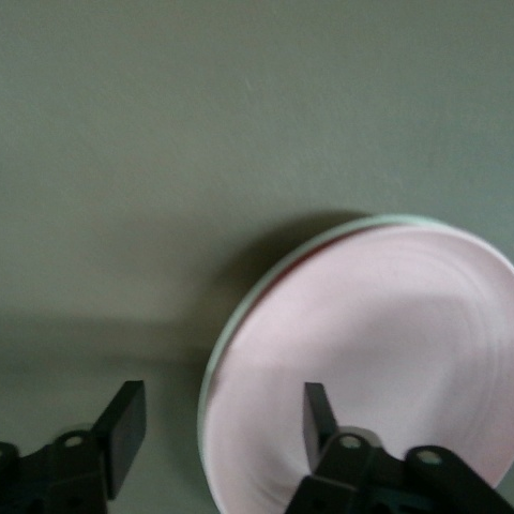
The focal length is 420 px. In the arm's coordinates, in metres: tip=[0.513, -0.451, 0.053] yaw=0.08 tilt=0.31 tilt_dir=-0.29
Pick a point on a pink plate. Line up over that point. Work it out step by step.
Pink plate: at (410, 318)
Where the gripper would land: (211, 393)
Error right in the picture: about 0.107 m
Error up in the picture: about 0.020 m
Picture right, in the arm's axes = (cos(yaw), sin(yaw)) = (cos(0.08), sin(0.08)) = (0.997, 0.080)
Picture up, in the arm's axes = (-sin(yaw), cos(yaw)) = (-0.080, 0.997)
Move = error right * picture right + error up * picture up = 0.107 * (0.997, 0.080) + 0.020 * (-0.080, 0.997) = (0.105, 0.028) m
Target = tip + move = (0.513, -0.451) + (0.105, 0.028) = (0.618, -0.423) m
Length of the move = sqrt(0.105^2 + 0.028^2) = 0.109 m
Lined up before moving (within 0.02 m)? 0.109 >= 0.02, so no
